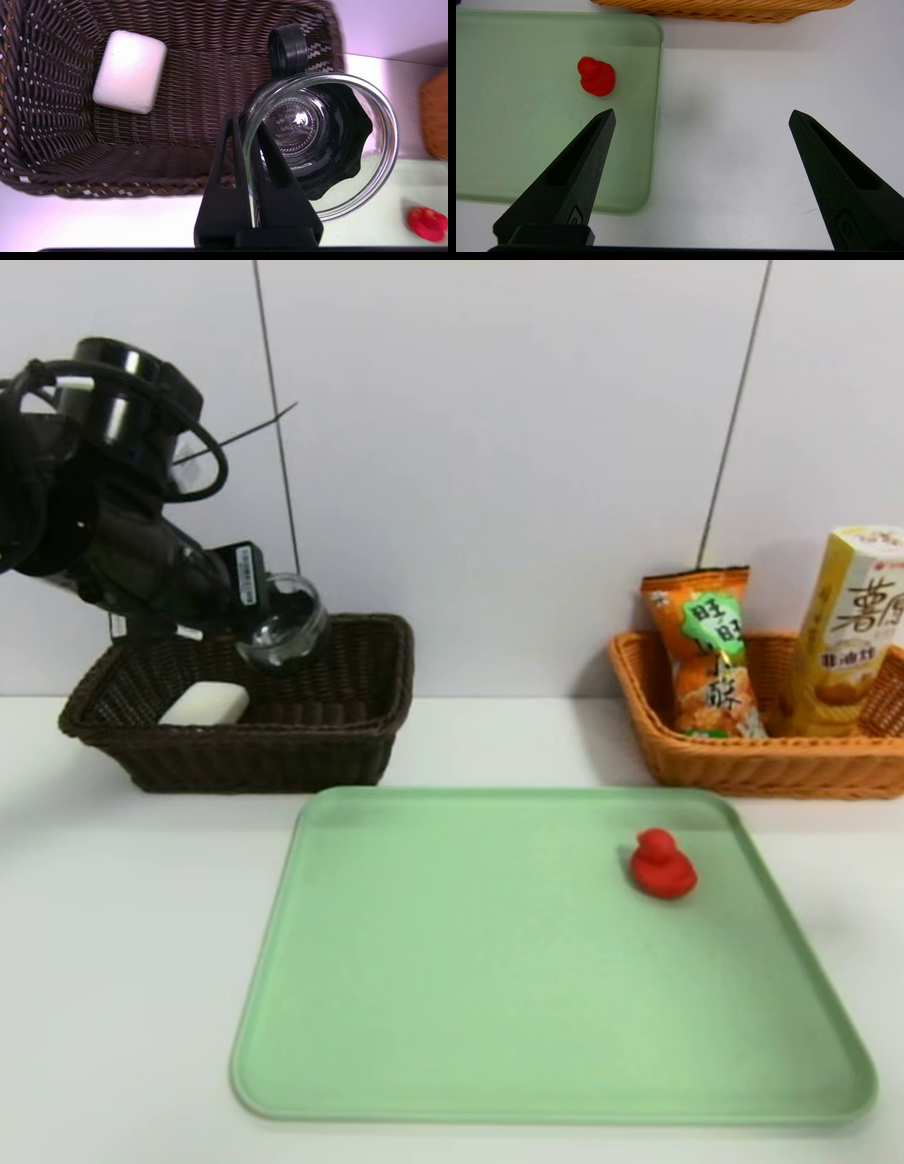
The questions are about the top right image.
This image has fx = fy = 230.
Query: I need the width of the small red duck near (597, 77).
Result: approximately 4.5 cm
